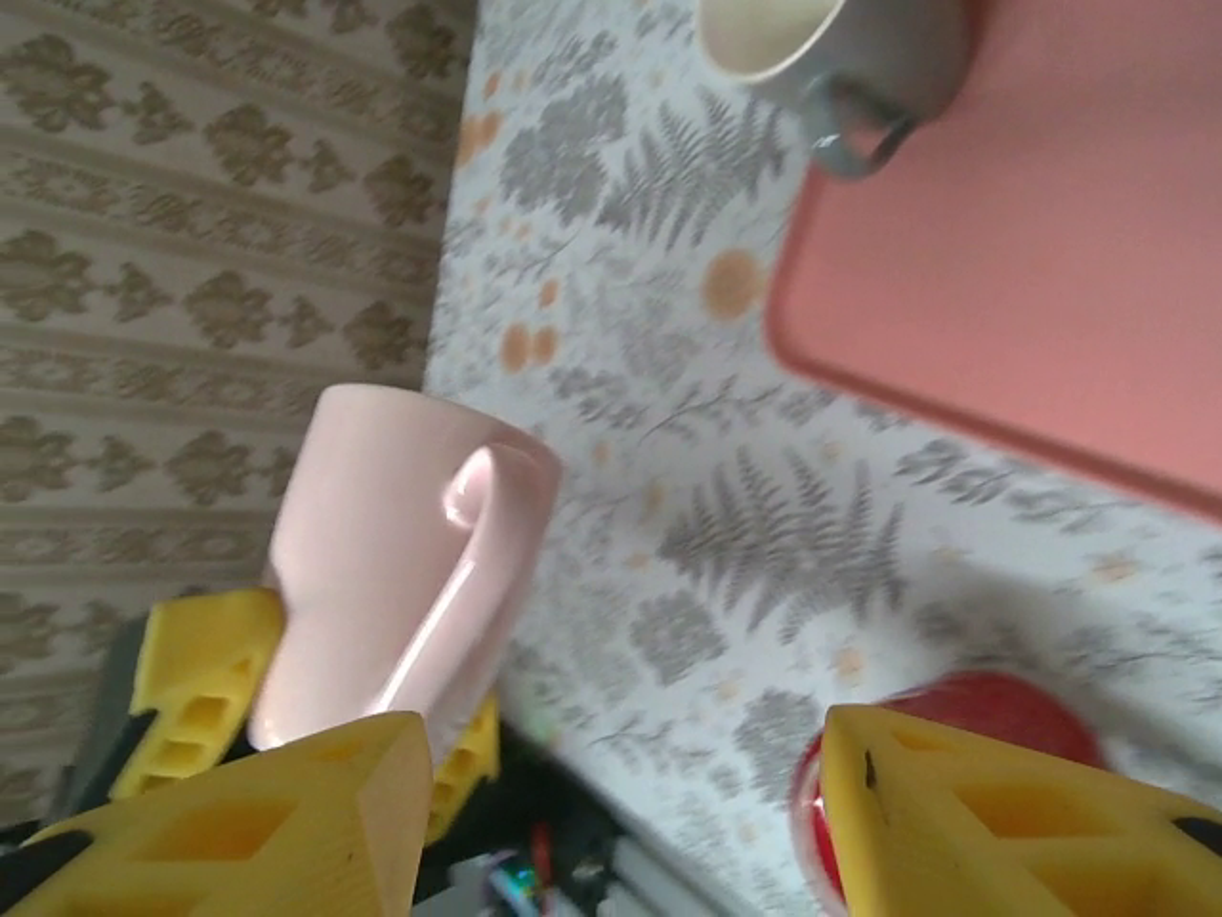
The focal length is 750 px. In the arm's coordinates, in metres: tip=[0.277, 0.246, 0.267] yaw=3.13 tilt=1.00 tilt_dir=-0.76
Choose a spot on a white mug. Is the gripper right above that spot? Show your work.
White mug: pixel (850, 65)
Where the gripper would land: (1167, 635)
Gap right in the image ≈ -0.048 m
Gap up in the image ≈ 0.204 m
Image right, in the arm's axes = (cos(yaw), sin(yaw)) = (cos(3.13), sin(3.13)) = (-1.000, 0.012)
Image up, in the arm's axes = (-sin(yaw), cos(yaw)) = (-0.012, -1.000)
Move = gap right * image right + gap up * image up = -0.048 * (-1.000, 0.012) + 0.204 * (-0.012, -1.000) = (0.046, -0.205) m
Target = tip + move = (0.277, 0.246) + (0.046, -0.205) = (0.323, 0.041) m
Distance to move = sqrt(0.046^2 + (-0.205)^2) = 0.210 m
Lined up (within 0.02 m)? 0.210 >= 0.02, so no
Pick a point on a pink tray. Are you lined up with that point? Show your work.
Pink tray: pixel (1016, 287)
Where the gripper would land: (1167, 635)
Gap right in the image ≈ -0.033 m
Gap up in the image ≈ 0.137 m
Image right, in the arm's axes = (cos(yaw), sin(yaw)) = (cos(3.13), sin(3.13)) = (-1.000, 0.012)
Image up, in the arm's axes = (-sin(yaw), cos(yaw)) = (-0.012, -1.000)
Move = gap right * image right + gap up * image up = -0.033 * (-1.000, 0.012) + 0.137 * (-0.012, -1.000) = (0.031, -0.137) m
Target = tip + move = (0.277, 0.246) + (0.031, -0.137) = (0.308, 0.109) m
Distance to move = sqrt(0.031^2 + (-0.137)^2) = 0.140 m
Lined up (within 0.02 m)? 0.140 >= 0.02, so no
